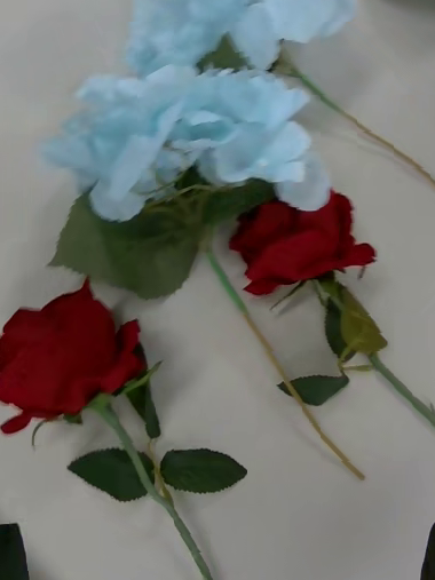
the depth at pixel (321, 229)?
about 0.277 m

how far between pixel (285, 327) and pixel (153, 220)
about 0.121 m

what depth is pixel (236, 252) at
about 0.329 m

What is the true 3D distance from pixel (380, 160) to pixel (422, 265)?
about 0.090 m

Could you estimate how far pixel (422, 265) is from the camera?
about 0.351 m

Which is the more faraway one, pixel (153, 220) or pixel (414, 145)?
pixel (414, 145)

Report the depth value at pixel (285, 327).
about 0.325 m

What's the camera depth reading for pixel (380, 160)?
about 0.360 m

